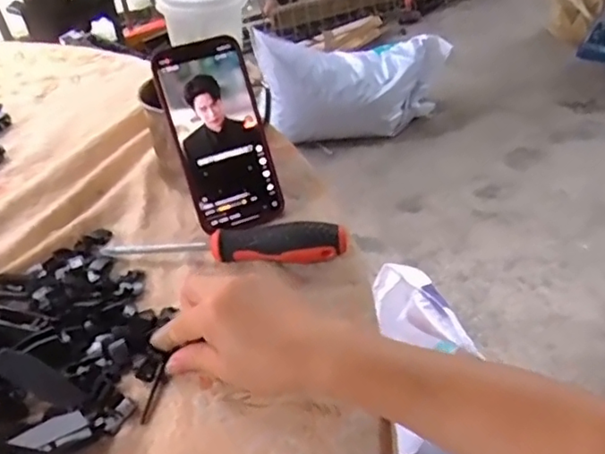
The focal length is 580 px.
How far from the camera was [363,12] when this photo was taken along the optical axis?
1923 mm

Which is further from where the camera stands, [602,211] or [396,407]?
[602,211]

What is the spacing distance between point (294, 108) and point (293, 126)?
0.163 feet

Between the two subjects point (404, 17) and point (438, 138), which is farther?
point (404, 17)

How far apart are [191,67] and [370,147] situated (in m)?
1.214

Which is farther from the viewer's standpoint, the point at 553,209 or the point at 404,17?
the point at 404,17

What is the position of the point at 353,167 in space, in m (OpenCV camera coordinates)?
(0.142, -0.166, 1.635)

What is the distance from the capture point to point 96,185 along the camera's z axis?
0.549 meters

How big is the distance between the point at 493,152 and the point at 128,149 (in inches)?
45.64

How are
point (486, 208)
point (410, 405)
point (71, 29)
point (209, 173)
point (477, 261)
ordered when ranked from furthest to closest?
point (71, 29) > point (486, 208) > point (477, 261) > point (209, 173) > point (410, 405)

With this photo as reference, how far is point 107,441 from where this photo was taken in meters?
0.369

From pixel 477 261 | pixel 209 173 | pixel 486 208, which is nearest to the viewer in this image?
pixel 209 173

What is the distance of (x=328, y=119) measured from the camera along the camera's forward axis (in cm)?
159.4

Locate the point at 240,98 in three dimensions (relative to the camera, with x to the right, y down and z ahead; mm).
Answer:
(-52, -108, 487)

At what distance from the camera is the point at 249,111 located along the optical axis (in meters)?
0.490

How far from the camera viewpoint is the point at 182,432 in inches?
14.52

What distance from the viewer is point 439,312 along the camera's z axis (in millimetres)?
749

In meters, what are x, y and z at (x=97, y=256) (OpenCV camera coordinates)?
(-0.170, 0.024, 0.483)

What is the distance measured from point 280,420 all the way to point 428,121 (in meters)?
1.361

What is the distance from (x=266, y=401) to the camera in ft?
1.264

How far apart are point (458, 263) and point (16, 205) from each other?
103.7 cm

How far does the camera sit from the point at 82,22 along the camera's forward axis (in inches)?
69.58

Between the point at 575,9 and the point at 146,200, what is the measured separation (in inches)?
56.22
